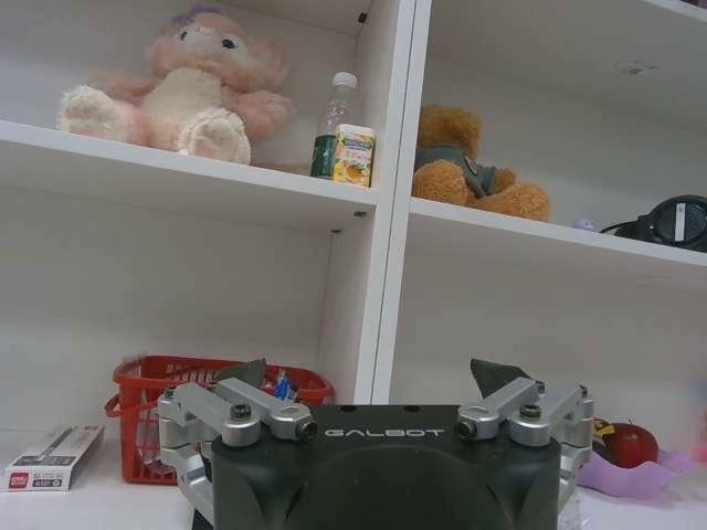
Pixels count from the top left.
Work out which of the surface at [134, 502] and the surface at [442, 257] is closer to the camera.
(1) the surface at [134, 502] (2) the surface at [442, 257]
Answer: 1
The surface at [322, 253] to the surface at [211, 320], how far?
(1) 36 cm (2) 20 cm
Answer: 2
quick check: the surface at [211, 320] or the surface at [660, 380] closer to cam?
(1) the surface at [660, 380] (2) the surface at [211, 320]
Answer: 2
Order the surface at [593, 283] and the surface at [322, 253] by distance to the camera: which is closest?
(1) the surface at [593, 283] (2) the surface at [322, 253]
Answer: 2
